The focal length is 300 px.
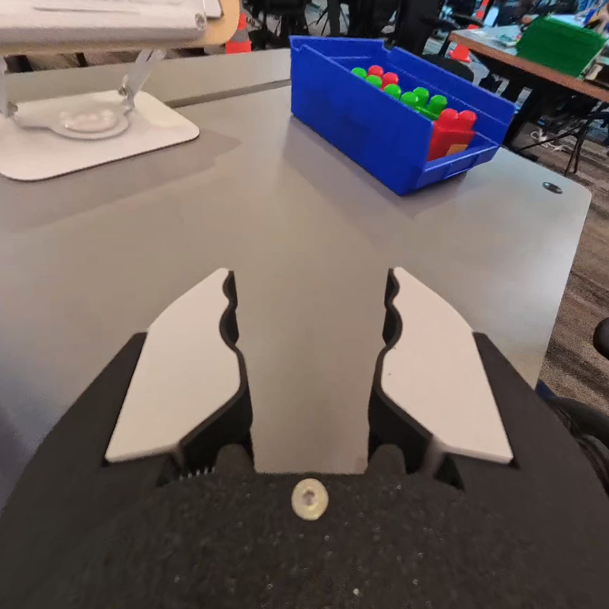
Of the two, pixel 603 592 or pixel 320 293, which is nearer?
pixel 603 592

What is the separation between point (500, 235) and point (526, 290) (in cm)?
9.8

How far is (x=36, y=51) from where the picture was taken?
24.1cm

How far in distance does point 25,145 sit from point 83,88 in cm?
17.6

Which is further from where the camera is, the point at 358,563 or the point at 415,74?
the point at 415,74

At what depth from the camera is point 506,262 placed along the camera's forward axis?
35.3 cm

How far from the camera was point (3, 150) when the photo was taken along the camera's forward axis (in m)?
0.33

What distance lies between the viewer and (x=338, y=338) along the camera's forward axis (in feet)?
0.84

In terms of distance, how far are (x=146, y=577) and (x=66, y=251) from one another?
30.0 centimetres

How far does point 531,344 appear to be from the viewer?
28.5 centimetres

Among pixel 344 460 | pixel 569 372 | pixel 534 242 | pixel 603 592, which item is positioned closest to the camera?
pixel 603 592

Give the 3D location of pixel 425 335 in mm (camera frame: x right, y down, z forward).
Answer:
(36, 9, 87)

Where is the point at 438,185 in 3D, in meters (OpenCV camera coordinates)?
(0.206, -0.181, 0.438)

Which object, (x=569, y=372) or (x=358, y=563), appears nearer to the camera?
(x=358, y=563)

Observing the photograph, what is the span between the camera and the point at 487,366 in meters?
0.08

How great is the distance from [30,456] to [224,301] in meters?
0.17

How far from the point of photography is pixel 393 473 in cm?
5.6

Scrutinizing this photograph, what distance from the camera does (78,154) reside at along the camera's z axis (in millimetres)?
341

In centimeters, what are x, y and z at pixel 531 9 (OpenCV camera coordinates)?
(307.4, -397.4, 373.8)

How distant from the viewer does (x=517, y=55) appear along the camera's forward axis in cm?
122.6

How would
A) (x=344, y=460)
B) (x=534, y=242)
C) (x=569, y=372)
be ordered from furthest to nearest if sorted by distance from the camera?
1. (x=569, y=372)
2. (x=534, y=242)
3. (x=344, y=460)

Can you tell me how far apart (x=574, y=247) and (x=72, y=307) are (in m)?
0.58

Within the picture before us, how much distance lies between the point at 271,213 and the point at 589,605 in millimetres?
341
